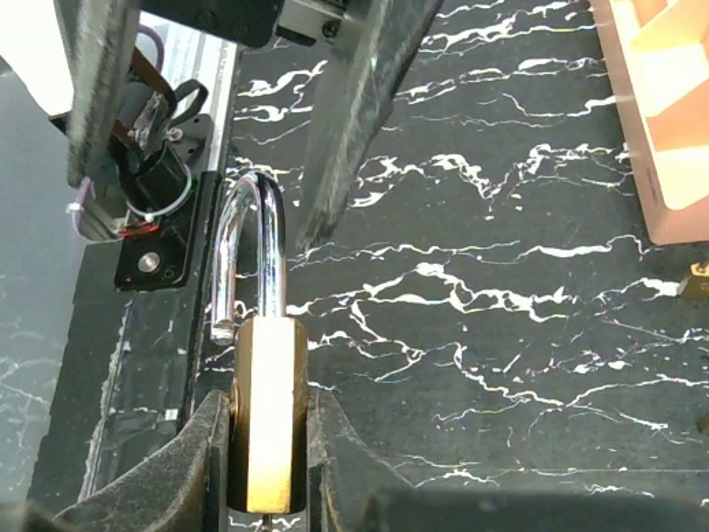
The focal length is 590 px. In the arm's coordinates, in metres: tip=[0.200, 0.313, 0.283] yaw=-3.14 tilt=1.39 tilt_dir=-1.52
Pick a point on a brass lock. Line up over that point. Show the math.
Brass lock: pixel (268, 389)
Spot straight below the gripper: (273, 404)
Gap right in the picture ≈ 0.007 m
Gap up in the picture ≈ -0.008 m (measured parallel to the ground, though from here the point appears above the landing spot)
Picture right, in the arm's axes = (cos(yaw), sin(yaw)) = (cos(-3.14), sin(-3.14)) = (-1.000, -0.002)
Picture up, in the arm's axes = (-sin(yaw), cos(yaw)) = (0.002, -1.000)
Move = gap right * picture right + gap up * picture up = 0.007 * (-1.000, -0.002) + (-0.008) * (0.002, -1.000) = (-0.007, 0.008) m
New position = tip + move = (0.200, 0.313) + (-0.007, 0.008) = (0.193, 0.321) m
Distance to move = sqrt((-0.007)^2 + 0.008^2) = 0.011 m
Lined up before moving (within 0.02 m)? 0.011 < 0.02, so yes
